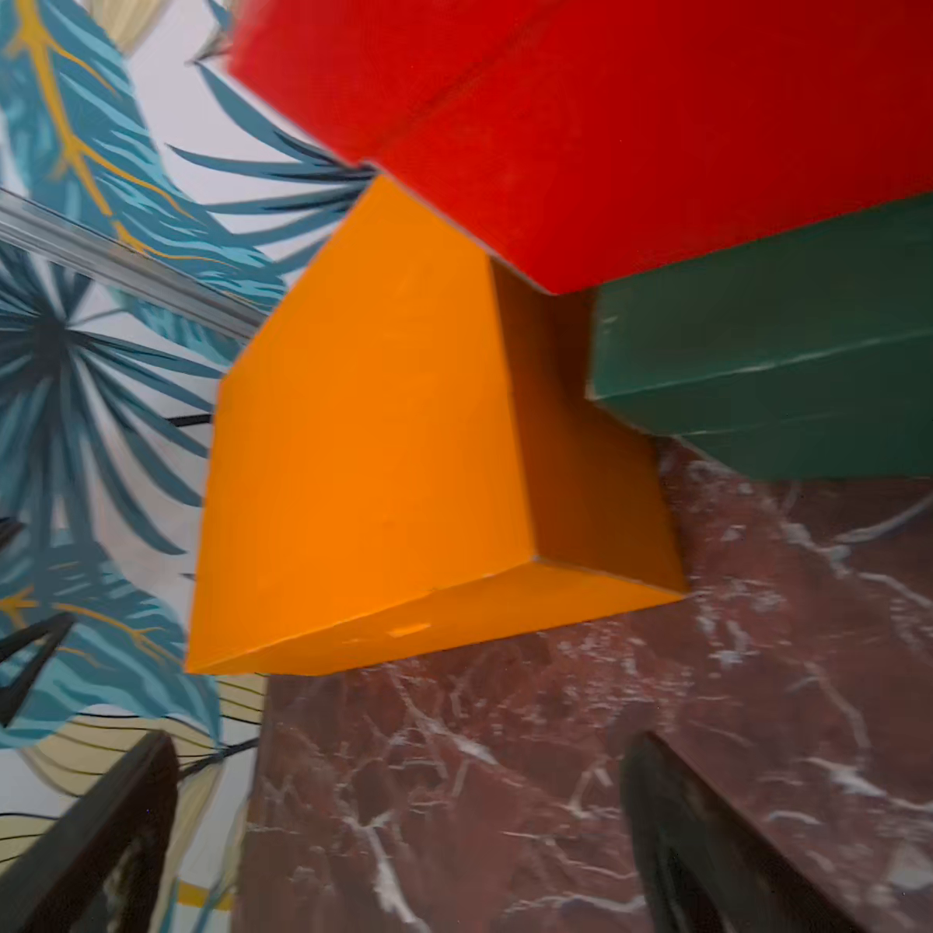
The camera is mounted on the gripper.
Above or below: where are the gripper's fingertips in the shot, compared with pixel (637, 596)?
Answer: below
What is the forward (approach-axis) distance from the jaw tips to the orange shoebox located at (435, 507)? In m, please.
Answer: 0.127 m
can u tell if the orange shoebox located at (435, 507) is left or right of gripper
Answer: right
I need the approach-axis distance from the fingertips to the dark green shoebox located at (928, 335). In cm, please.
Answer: 4.9 cm
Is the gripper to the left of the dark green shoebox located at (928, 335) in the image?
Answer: yep
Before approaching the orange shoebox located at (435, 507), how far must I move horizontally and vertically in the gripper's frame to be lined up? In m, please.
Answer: 0.016 m right / 0.028 m down
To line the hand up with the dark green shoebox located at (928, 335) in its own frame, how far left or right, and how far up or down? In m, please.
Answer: 0.113 m right / 0.060 m up
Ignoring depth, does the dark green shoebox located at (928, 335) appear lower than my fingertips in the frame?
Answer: nope
